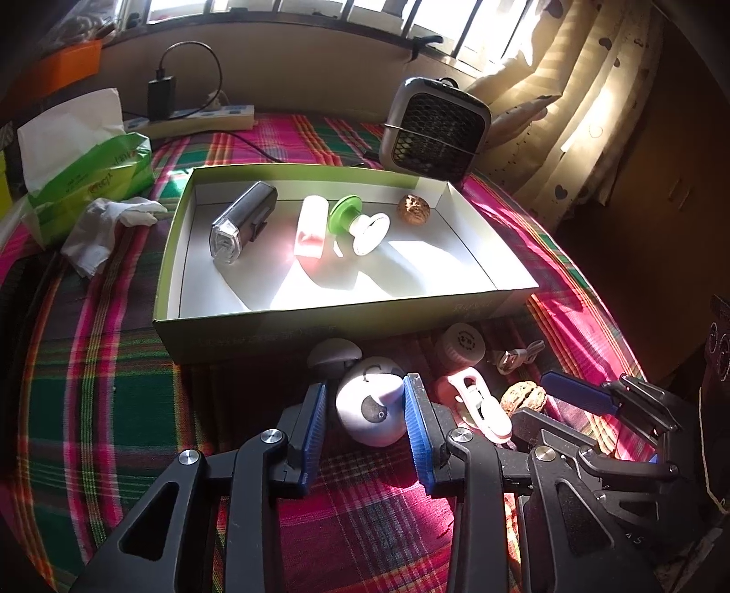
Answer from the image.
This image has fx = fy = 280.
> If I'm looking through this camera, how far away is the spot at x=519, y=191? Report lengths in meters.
approx. 0.708 m
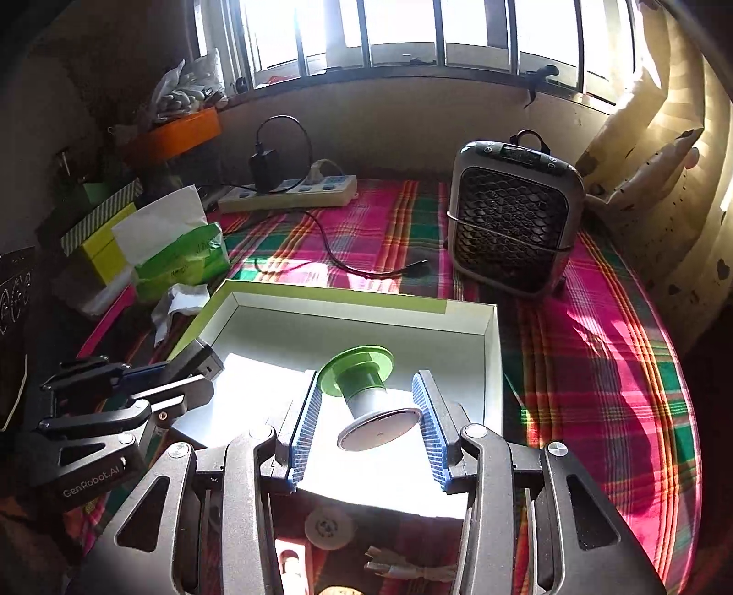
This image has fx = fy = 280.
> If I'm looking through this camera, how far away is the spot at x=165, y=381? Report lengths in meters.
approx. 0.136 m
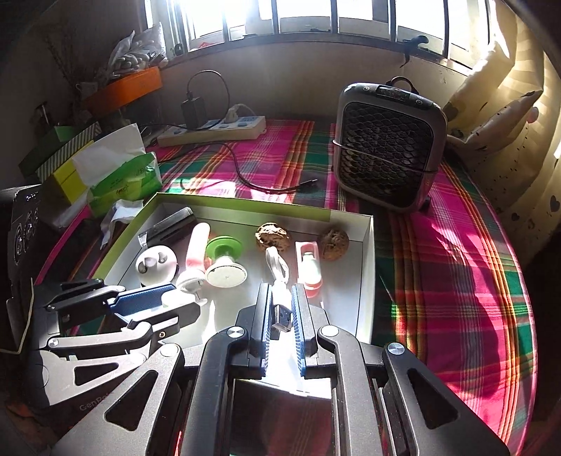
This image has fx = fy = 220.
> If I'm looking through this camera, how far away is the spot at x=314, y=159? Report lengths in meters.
approx. 0.316 m
